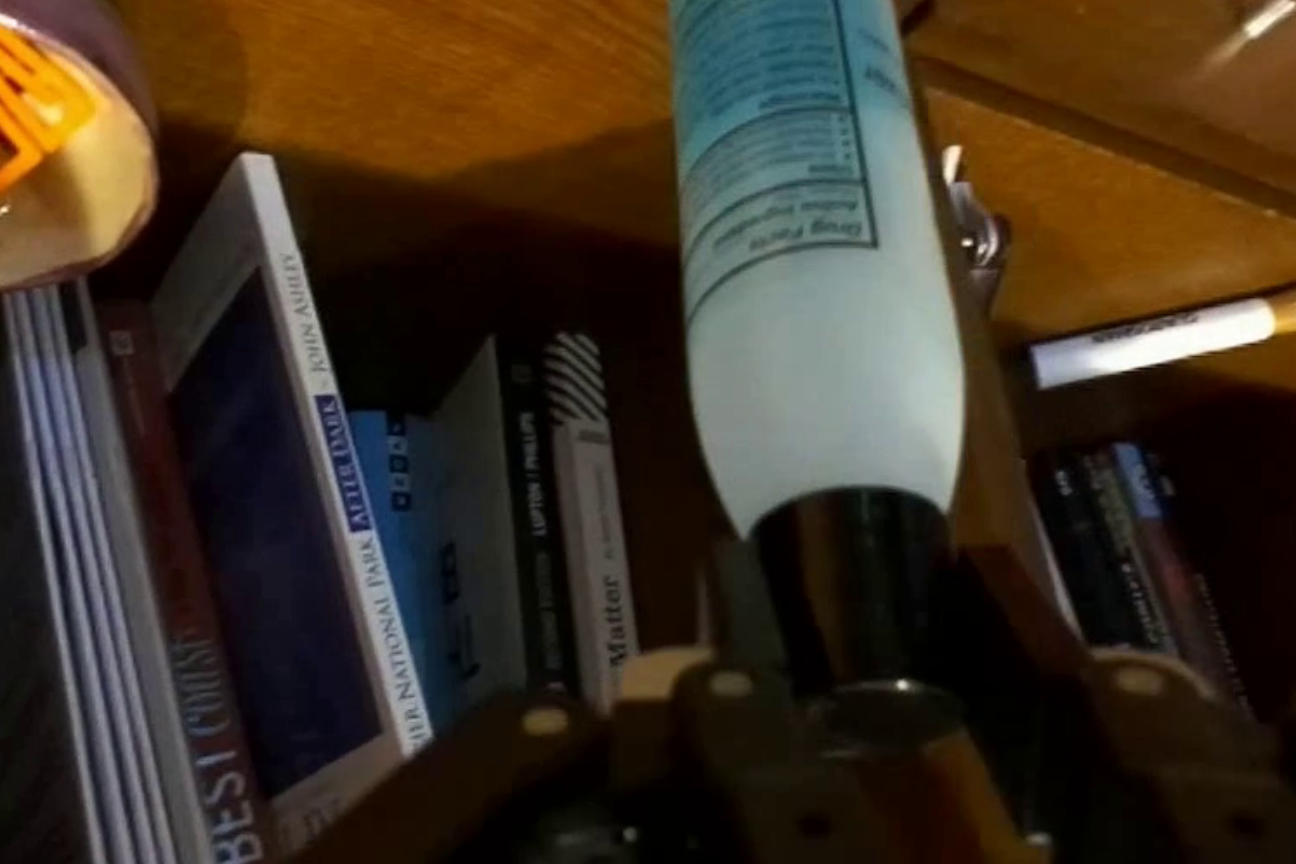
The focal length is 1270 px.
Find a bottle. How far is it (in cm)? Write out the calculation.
Position in the image: (819, 302)
Endpoints: (684, 294), (947, 274)
Span in the image = √((947 - 684)² + (294 - 274)²) = 264 px
True span ≈ 3.7 cm
Depth = focal length · true span / span in the image = 1270 · 3.7 / 264 = 17.8 cm
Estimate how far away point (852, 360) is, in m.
0.166
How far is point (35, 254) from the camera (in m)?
0.326
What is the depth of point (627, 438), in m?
0.471
